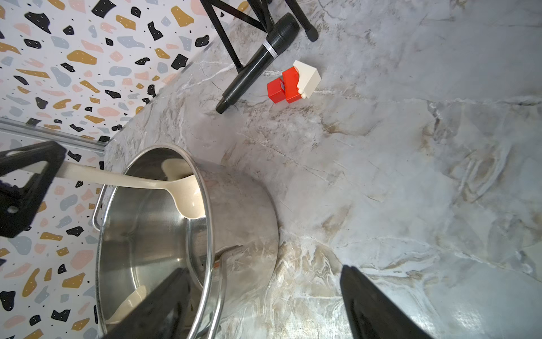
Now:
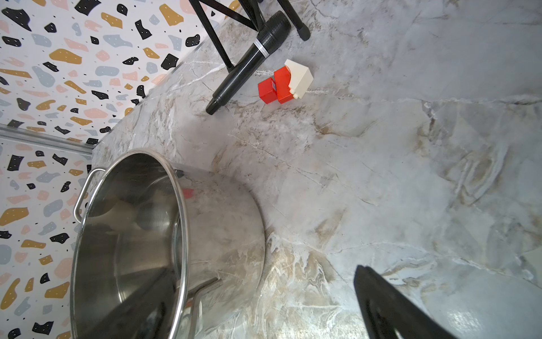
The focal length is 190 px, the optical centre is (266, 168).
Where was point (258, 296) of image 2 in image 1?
[267, 287]
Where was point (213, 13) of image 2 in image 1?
[223, 15]
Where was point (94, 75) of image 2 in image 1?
[108, 75]
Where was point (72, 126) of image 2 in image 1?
[86, 124]
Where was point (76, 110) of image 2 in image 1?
[90, 109]
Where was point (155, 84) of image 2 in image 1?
[165, 83]
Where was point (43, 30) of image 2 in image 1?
[62, 33]
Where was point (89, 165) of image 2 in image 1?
[101, 162]
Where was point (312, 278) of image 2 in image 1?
[318, 271]
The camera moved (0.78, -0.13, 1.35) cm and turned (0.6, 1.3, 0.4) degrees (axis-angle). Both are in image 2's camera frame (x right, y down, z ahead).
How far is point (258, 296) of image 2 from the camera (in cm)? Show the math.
Match in image 1: (267, 287)
Lens distortion: small, but non-square pixels can throw off triangulation
Estimated depth ≈ 31.3 cm
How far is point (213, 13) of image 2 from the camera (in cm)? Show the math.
Match in image 1: (223, 15)
Lens distortion: small, but non-square pixels can throw off triangulation
Estimated depth ≈ 50.3 cm
